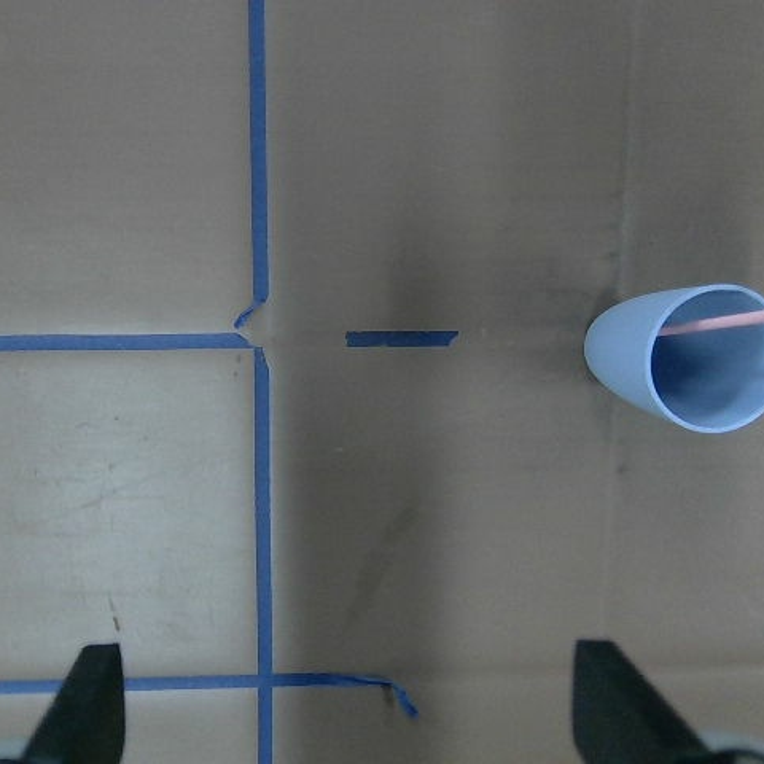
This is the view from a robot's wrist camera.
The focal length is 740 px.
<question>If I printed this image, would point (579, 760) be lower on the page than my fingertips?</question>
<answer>Yes</answer>
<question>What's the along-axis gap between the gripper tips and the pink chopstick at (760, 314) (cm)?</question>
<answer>23.1 cm</answer>
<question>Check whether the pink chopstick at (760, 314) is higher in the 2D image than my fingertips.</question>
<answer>Yes</answer>
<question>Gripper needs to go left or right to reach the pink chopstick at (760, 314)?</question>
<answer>Right</answer>
